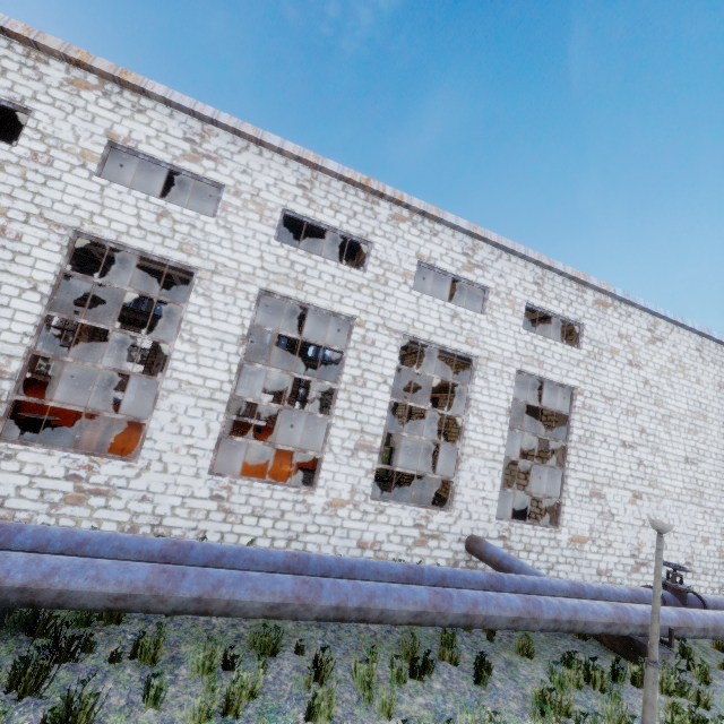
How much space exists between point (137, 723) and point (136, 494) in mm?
5414

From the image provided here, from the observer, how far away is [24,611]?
515cm

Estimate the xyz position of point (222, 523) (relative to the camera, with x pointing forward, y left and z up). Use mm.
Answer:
(9180, 3543, -4088)

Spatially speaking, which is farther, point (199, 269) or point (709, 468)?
point (709, 468)

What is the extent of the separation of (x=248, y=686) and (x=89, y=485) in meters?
6.11

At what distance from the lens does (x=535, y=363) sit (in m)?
13.1

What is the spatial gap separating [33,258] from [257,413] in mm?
63655

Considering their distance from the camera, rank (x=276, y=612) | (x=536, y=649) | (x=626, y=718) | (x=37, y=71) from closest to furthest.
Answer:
(x=276, y=612), (x=626, y=718), (x=536, y=649), (x=37, y=71)

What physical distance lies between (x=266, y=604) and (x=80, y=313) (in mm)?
25449

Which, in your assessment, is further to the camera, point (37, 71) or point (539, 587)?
point (37, 71)

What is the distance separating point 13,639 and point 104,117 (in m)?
11.1

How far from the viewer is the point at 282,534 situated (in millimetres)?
9625

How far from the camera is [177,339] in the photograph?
926 centimetres

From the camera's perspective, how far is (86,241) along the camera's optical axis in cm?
951

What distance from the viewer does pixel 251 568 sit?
6176 mm

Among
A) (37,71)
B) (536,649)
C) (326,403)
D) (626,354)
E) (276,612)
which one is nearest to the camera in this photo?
(276,612)

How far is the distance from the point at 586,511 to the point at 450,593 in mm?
9498

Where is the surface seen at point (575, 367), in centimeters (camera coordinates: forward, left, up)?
(1367, -805, -19)

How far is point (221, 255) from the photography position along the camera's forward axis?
983cm

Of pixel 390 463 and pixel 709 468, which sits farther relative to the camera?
pixel 390 463

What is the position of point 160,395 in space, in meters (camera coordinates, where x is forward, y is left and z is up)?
(9.01, 5.02, -0.83)

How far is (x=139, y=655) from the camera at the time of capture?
506cm

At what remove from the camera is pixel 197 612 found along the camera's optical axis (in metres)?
4.99
